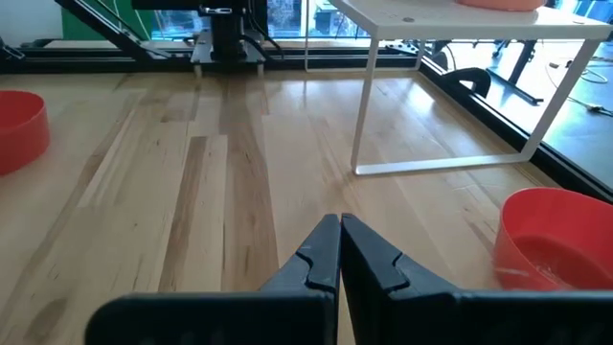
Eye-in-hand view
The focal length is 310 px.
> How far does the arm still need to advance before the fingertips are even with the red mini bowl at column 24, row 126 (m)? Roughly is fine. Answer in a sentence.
Ignoring sideways offset, the red mini bowl at column 24, row 126 is ahead of the fingertips along the approach axis by 0.21 m.
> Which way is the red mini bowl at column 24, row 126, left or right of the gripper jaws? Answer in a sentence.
With the gripper as reference, the red mini bowl at column 24, row 126 sits to the left.
